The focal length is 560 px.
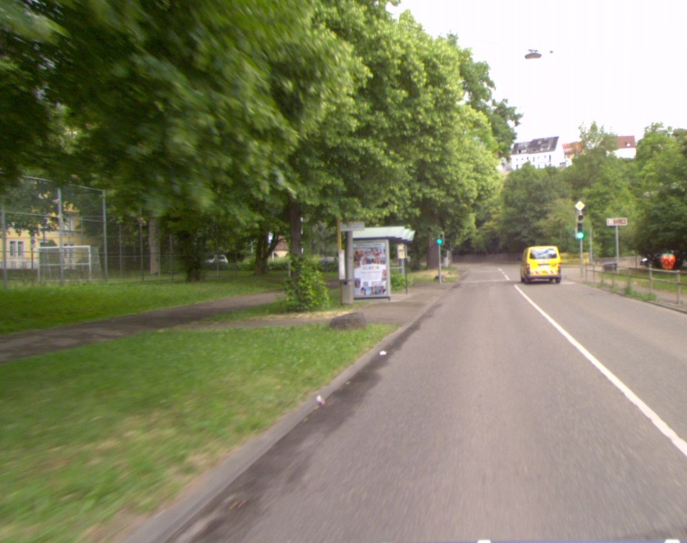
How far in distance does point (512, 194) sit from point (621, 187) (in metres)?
13.1

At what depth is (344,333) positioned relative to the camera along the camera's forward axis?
11192 millimetres

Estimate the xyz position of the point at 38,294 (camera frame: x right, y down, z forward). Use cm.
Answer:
(-853, 65, 1932)

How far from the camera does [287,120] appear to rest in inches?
250

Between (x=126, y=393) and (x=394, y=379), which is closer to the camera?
(x=126, y=393)

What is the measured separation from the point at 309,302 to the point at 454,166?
11909mm

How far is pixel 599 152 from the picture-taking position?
64685 mm

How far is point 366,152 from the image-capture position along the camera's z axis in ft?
45.8

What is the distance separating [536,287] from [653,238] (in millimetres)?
7789

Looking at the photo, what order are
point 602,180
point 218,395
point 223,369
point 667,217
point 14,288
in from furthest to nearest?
point 602,180 → point 667,217 → point 14,288 → point 223,369 → point 218,395

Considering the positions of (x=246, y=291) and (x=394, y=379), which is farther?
(x=246, y=291)

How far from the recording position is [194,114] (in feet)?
16.0

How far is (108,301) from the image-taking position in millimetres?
20091

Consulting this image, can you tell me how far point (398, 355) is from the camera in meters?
9.86

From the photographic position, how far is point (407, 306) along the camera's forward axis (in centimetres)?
1899

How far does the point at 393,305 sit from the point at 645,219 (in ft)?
52.0

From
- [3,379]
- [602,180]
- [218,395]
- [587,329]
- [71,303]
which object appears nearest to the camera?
[218,395]

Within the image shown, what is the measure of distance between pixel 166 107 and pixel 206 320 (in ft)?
42.3

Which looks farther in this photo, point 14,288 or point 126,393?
point 14,288

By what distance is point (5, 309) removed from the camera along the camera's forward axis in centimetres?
1690

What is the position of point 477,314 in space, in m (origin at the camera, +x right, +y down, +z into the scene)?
(3.90, 1.25, 15.53)

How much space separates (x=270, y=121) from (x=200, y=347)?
615cm

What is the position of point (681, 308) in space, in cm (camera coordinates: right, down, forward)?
(839, 93, 1232)
